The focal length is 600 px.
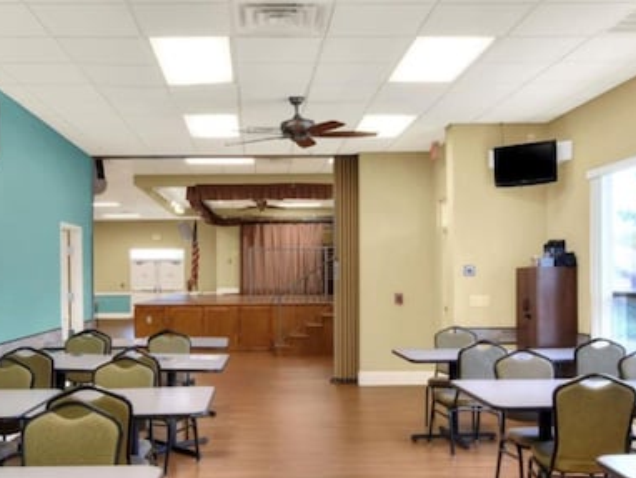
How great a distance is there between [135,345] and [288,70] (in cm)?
334

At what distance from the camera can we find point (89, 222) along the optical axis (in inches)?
321

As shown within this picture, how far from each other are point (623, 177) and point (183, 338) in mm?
4565

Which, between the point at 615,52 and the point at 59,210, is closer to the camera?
the point at 615,52

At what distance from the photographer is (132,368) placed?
13.0 ft

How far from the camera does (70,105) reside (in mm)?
5819

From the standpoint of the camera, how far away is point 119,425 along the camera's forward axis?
2500mm

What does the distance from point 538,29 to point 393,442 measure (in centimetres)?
355

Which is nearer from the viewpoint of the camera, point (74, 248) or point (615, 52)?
point (615, 52)

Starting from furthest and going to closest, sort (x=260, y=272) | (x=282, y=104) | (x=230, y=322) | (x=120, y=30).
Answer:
(x=260, y=272) > (x=230, y=322) > (x=282, y=104) > (x=120, y=30)

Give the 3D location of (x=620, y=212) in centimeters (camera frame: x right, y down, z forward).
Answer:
(294, -24, 640)

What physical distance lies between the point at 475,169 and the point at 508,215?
0.67 m

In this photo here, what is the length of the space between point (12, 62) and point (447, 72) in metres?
3.59

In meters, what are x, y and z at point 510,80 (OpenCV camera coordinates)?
(1.69, -1.40, 5.79)

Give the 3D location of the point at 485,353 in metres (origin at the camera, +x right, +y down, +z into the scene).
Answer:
(1.41, 0.99, 5.34)

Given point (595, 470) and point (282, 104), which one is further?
point (282, 104)

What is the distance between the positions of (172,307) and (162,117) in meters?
6.22

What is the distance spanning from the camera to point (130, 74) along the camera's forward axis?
498 centimetres

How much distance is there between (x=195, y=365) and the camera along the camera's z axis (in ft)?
16.1

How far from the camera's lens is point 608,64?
18.0 feet

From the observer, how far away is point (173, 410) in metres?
3.20

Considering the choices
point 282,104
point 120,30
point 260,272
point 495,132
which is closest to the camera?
point 120,30

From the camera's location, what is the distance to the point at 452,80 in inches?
223
